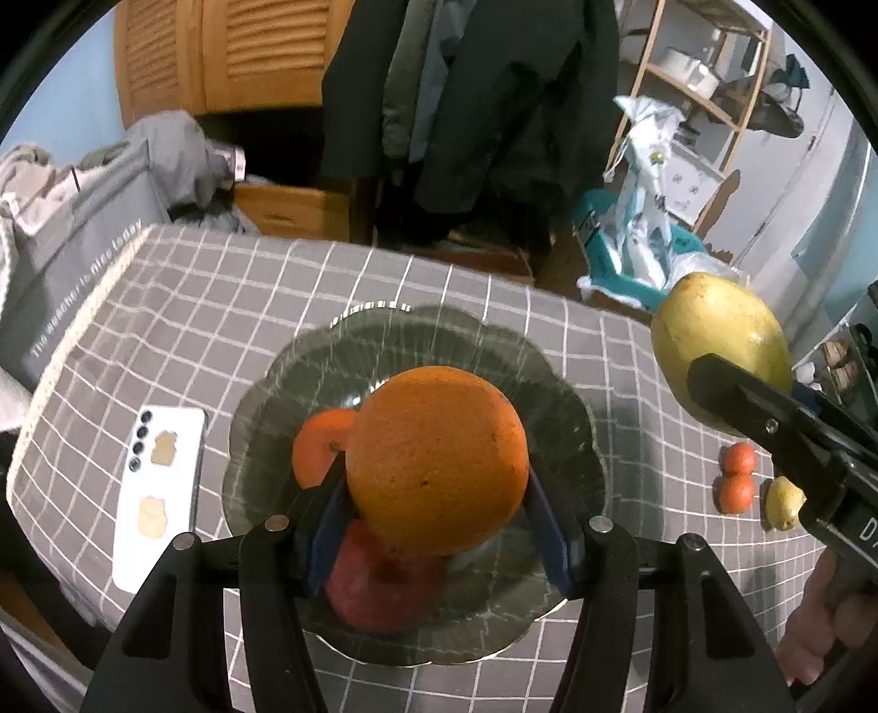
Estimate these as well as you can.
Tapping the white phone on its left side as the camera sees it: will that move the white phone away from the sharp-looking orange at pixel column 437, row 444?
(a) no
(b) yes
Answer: a
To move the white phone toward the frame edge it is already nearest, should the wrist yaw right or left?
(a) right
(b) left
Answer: a
